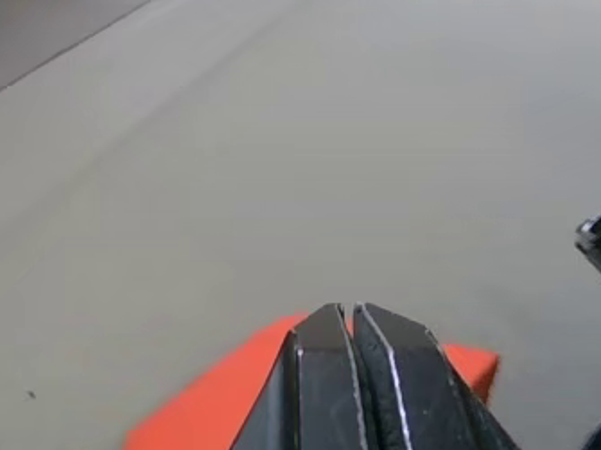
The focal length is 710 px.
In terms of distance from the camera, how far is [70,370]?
8.03 inches

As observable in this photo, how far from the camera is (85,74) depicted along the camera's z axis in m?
0.32

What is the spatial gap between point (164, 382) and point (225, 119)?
14.3cm

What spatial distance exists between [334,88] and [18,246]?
174 mm

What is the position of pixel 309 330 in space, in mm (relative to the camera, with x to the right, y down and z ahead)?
(1, 12, 82)

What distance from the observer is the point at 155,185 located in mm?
273

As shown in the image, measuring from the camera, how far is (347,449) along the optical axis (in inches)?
2.46

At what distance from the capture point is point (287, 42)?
1.231 feet

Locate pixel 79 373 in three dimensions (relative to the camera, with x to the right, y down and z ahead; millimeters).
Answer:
(-65, 44, 204)

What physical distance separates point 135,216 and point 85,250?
2.5cm

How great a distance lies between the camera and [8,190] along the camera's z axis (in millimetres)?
258

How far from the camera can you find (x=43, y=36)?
1.109 ft

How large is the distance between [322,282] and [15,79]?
0.17 metres

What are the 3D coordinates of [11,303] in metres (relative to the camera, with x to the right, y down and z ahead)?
(-0.091, 0.025, 0.219)

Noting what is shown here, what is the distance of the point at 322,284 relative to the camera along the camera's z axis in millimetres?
248

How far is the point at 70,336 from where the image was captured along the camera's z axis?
0.701ft
